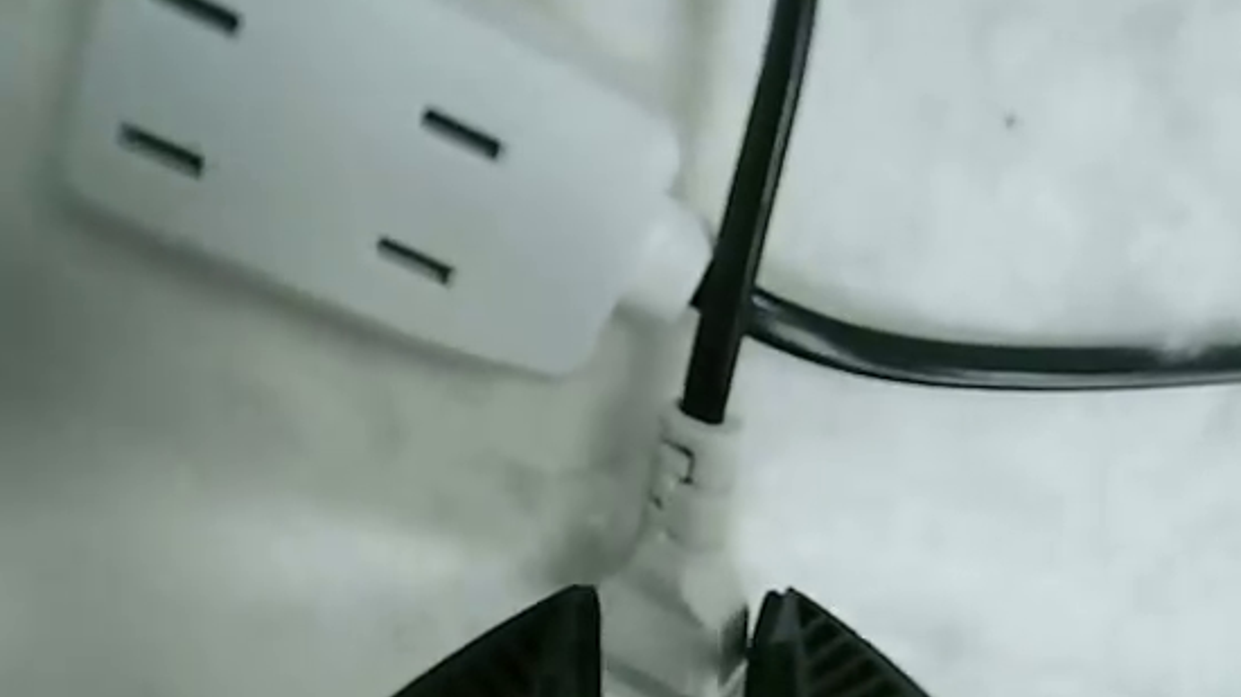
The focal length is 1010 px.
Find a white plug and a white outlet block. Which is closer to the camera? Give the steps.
White plug: pixel (673, 607), depth ≈ 11.9 cm
White outlet block: pixel (307, 120), depth ≈ 9.2 cm
Depths: 9.2 < 11.9
Answer: white outlet block
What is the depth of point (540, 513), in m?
0.12
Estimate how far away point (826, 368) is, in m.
0.11
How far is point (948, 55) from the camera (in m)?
0.10
